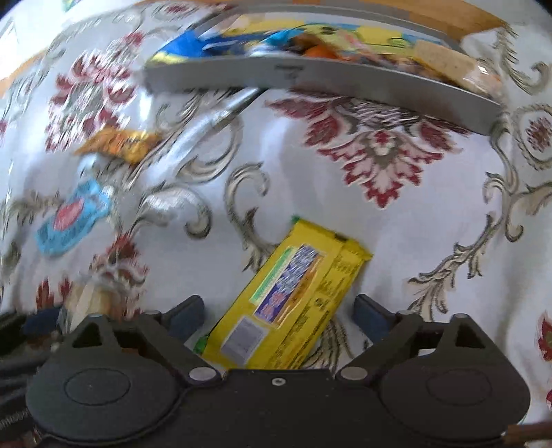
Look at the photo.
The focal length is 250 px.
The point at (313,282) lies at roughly 144 millimetres from the camera.
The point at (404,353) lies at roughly 68 millimetres from the camera.
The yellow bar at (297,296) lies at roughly 141 millimetres from the camera.
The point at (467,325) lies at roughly 70 millimetres from the camera.
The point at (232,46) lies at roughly 234 millimetres from the camera.
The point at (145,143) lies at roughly 219 millimetres from the camera.
